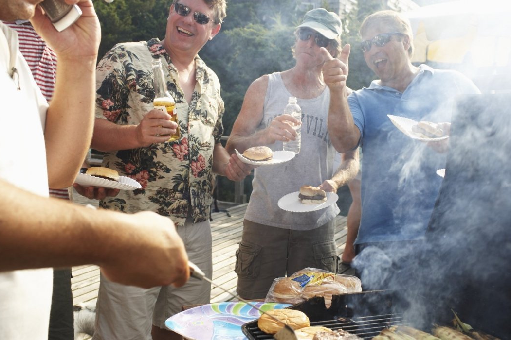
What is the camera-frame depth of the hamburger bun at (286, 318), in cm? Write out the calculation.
Edge pixels: (258, 327), (308, 317)
Physical size parallel to the image plane ≈ 20.0 cm
Apparent size = √((308 - 258)² + (327 - 317)²) = 51 px
Focal length ≈ 440 px
Depth = focal length × physical size / apparent size = 440 × 20.0 / 51 = 172.5 cm
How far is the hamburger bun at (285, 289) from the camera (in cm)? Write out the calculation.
Edge pixels: (268, 290), (302, 290)
Physical size parallel to the image plane ≈ 16.5 cm
Apparent size = 302 - 268 = 34 px
Depth = focal length × physical size / apparent size = 440 × 16.5 / 34 = 213.5 cm
